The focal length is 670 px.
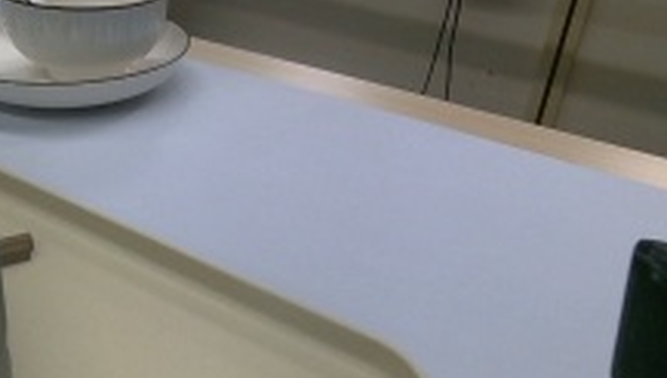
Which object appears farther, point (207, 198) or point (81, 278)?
point (207, 198)

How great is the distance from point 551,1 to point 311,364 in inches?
52.36

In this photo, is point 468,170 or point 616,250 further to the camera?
point 468,170

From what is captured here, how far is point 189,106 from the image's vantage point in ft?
1.483

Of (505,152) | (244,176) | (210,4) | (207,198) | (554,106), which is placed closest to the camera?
(207,198)

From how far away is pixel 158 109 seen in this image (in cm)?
44.4

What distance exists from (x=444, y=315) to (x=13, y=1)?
1.021 feet

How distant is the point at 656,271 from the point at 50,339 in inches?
8.62

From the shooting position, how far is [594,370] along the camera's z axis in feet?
0.902

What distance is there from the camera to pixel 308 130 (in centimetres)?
43.9

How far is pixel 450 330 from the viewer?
0.284m

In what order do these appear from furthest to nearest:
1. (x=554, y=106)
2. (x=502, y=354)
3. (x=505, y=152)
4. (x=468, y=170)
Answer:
1. (x=554, y=106)
2. (x=505, y=152)
3. (x=468, y=170)
4. (x=502, y=354)

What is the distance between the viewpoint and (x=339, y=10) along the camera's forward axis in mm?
1594

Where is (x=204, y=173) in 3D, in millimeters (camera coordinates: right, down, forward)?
(-74, -9, 375)

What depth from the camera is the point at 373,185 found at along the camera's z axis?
0.384 m

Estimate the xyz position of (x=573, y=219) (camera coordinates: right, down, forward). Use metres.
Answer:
(0.127, 0.017, 0.378)

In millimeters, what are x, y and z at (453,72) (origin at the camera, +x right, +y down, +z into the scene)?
(262, -260, 1559)

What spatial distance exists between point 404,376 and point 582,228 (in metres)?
0.172

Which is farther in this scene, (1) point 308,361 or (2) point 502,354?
(2) point 502,354

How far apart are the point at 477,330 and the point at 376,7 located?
1.351m

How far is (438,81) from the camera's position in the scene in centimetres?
158.1

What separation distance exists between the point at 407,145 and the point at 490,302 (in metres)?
0.152

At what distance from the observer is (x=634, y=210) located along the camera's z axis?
39.5cm
